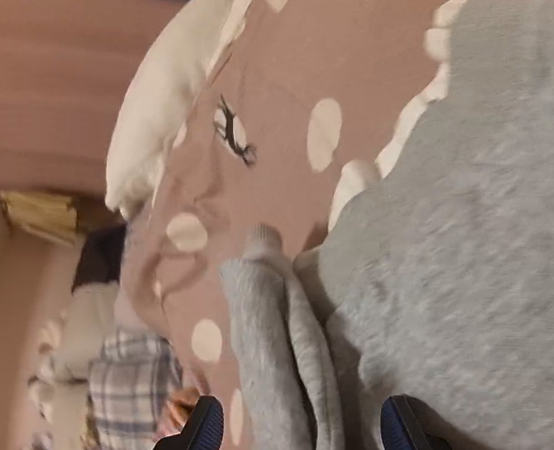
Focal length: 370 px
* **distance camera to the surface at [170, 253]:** 0.617 m
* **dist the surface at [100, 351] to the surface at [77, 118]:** 0.907 m
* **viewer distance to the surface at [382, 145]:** 0.230 m
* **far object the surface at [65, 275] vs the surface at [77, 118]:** The surface at [65, 275]
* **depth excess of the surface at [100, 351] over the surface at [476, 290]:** 1.095 m
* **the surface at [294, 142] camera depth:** 0.382 m
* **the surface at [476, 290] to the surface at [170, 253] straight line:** 0.565 m
